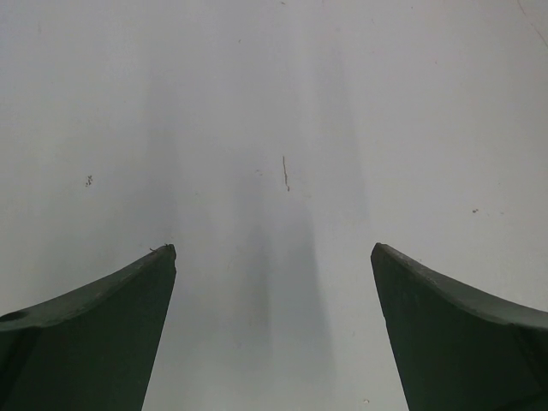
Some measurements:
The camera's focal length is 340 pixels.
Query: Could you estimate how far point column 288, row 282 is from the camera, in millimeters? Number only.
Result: 209
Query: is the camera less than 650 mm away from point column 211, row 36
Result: yes
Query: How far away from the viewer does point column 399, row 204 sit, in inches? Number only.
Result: 8.5
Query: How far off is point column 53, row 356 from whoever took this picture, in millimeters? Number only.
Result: 68
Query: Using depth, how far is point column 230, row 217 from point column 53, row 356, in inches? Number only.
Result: 6.3
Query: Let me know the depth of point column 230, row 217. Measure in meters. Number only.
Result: 0.224
